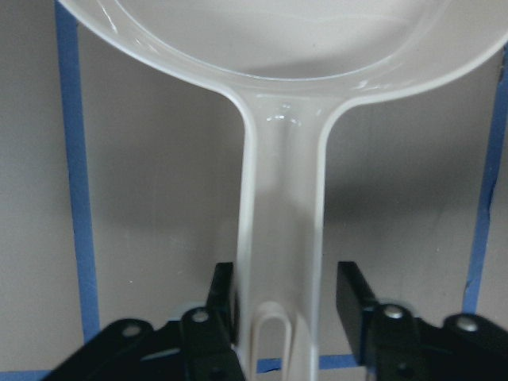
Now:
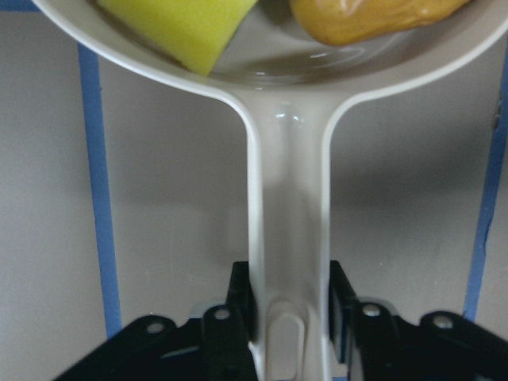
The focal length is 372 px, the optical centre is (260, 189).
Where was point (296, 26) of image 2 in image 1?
out of view
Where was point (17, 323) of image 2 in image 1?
out of view
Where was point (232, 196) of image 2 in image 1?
[221, 155]
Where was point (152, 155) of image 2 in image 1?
[134, 107]
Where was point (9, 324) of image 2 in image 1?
out of view
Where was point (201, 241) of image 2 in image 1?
[187, 205]
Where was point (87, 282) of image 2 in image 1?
[60, 250]
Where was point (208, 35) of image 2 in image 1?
out of view
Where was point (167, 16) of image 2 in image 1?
out of view
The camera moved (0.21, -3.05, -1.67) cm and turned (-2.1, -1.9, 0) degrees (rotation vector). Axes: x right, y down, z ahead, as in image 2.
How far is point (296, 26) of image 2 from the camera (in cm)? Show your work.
In image 1: out of view, so can't triangulate
Depth by eye ≈ 18.2 cm
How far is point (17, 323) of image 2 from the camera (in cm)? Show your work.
In image 1: out of view, so can't triangulate
Depth by eye ≈ 23.0 cm
